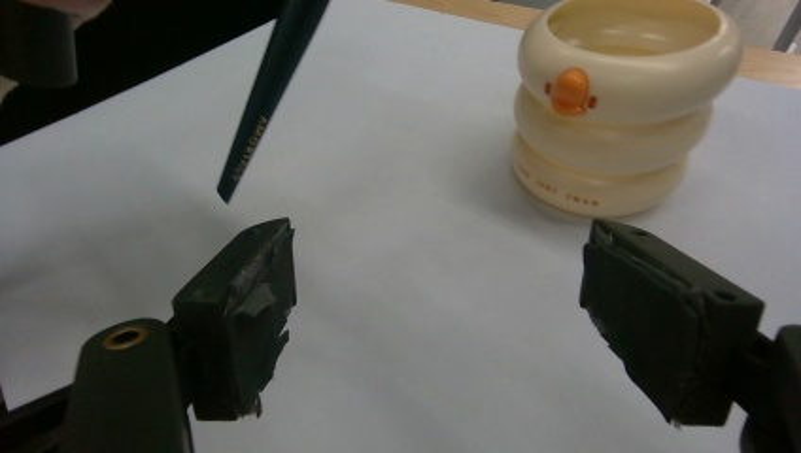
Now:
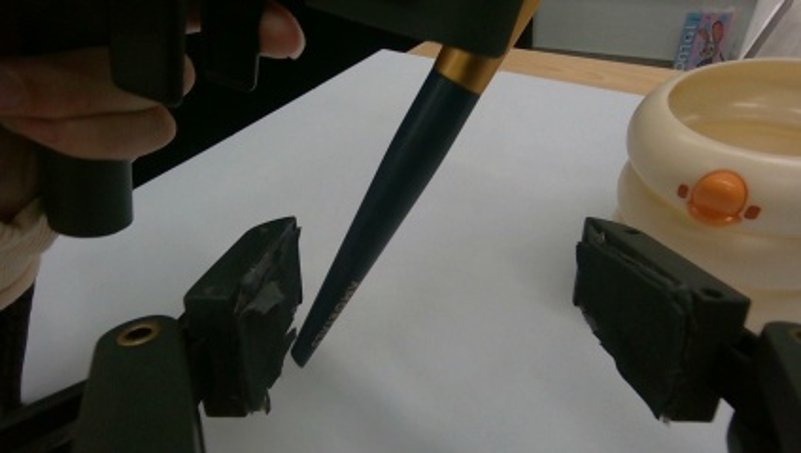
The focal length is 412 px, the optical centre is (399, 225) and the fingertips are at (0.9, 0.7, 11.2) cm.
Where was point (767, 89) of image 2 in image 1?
[628, 18]
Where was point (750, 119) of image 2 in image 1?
[620, 46]
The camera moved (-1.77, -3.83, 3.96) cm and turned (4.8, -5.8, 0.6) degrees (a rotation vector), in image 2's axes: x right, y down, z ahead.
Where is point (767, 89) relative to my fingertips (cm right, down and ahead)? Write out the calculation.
Match in image 1: (628, 18)
Lens distortion: small
Corrected for the turn = (628, 18) rotated by (-4.8, 5.8, -0.6) degrees = (673, 46)
Disparity in x = 673 − 767 = -94 px
Pixels from centre = 673 − 399 = 274 px
Depth = (focal length × move right − pixels from centre × move ahead) ÷ disparity = (412 × (-1.77) − 274 × 3.96) ÷ (-94) = (-729.24 − 1085.04) ÷ (-94) = -1814.28 ÷ (-94) = 19.3 cm
Right of the camera ≈ 17.4 cm
Down from the camera ≈ -6.5 cm
Offset = (right, down, depth) − fingertips = (17.4, -6.5, 19.3) − (0.9, 0.7, 11.2) = (16.5, -7.2, 8.1) cm
Would closing now pinch that exact spot? no
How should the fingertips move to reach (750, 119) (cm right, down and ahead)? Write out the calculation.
Match in image 1: (620, 46)
Lens distortion: small
Corrected for the turn = (620, 46) rotated by (-4.8, 5.8, -0.6) degrees = (666, 74)
Disparity in x = 666 − 750 = -84 px
Pixels from centre = 666 − 399 = 267 px
Depth = (focal length × move right − pixels from centre × move ahead) ÷ disparity = (412 × (-1.77) − 267 × 3.96) ÷ (-84) = (-729.24 − 1057.32) ÷ (-84) = -1786.56 ÷ (-84) = 21.3 cm
Right of the camera ≈ 18.4 cm
Down from the camera ≈ -5.6 cm
Offset = (right, down, depth) − fingertips = (18.4, -5.6, 21.3) − (0.9, 0.7, 11.2) = (17.5, -6.3, 10.1) cm
Would closing now pinch that exact spot? no
